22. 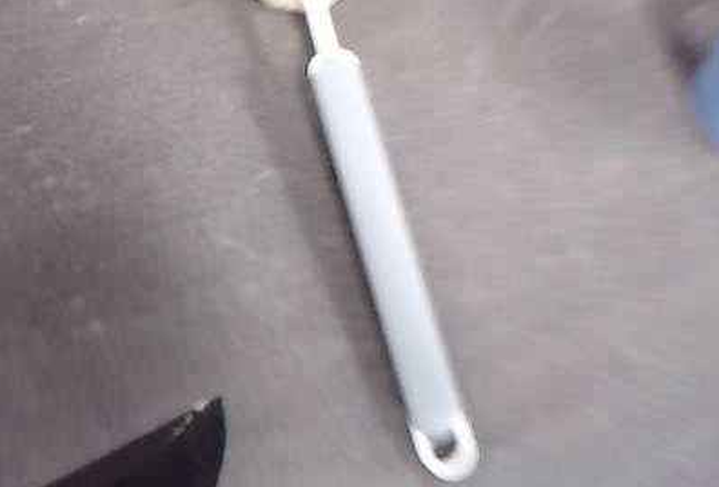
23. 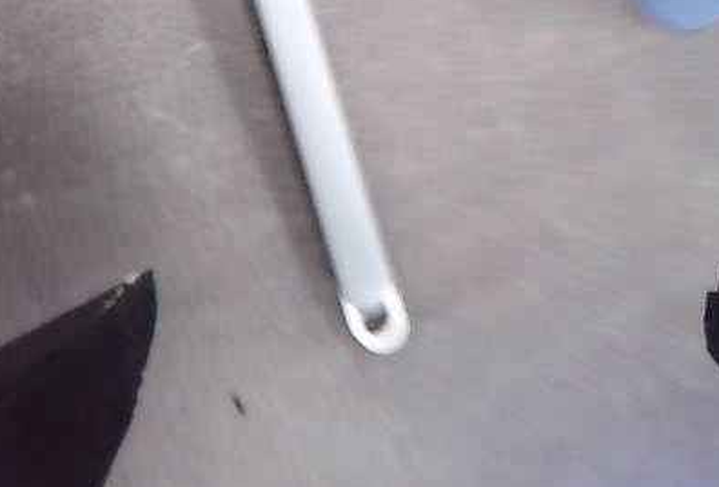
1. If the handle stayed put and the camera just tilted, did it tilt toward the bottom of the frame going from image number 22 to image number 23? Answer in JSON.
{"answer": "yes"}
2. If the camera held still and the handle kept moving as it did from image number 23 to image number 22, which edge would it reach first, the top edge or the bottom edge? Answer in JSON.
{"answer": "the bottom edge"}
